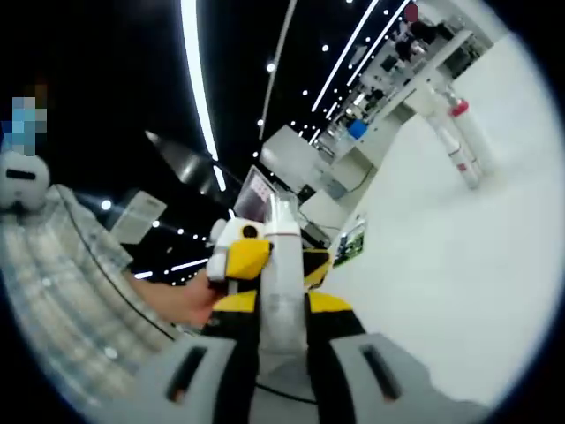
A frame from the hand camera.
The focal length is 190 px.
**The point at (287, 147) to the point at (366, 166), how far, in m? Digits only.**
2.21

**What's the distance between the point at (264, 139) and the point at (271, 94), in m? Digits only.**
1.56

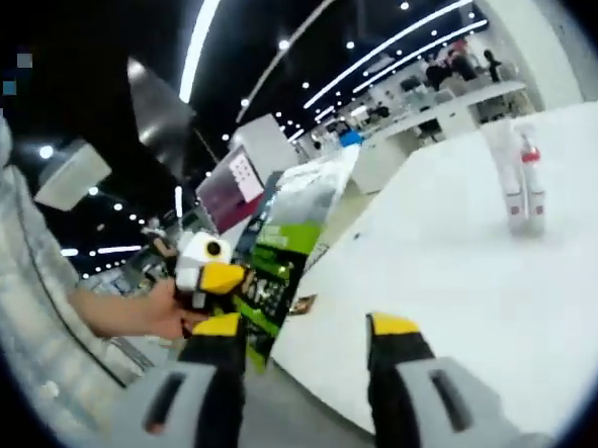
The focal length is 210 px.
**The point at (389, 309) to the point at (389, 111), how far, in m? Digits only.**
5.73

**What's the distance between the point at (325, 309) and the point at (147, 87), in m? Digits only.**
0.76

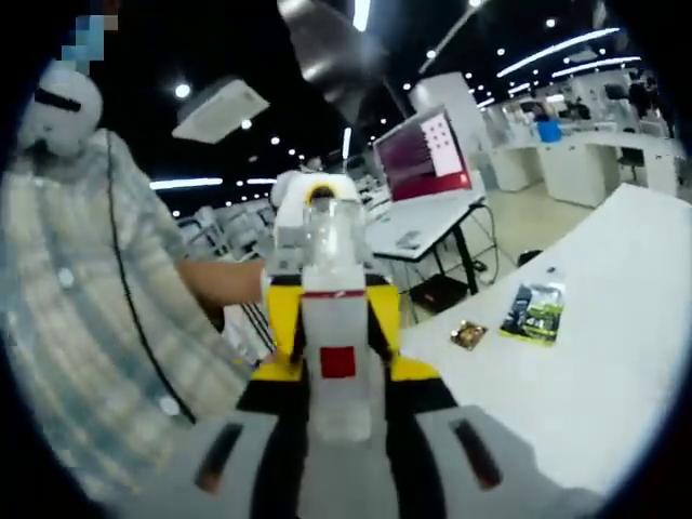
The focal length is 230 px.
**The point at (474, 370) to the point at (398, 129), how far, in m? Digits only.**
0.62

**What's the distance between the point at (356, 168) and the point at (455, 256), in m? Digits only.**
3.56

